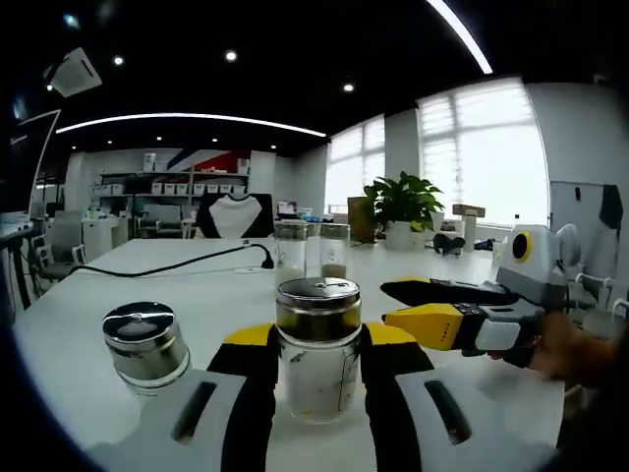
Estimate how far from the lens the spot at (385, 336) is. 0.088 metres.
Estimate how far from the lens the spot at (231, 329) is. 0.212 metres.
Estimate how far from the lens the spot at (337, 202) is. 4.099 metres.
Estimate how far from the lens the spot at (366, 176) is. 3.386 metres.
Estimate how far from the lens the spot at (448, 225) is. 1.604 metres.
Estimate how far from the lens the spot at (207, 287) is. 0.330 metres.
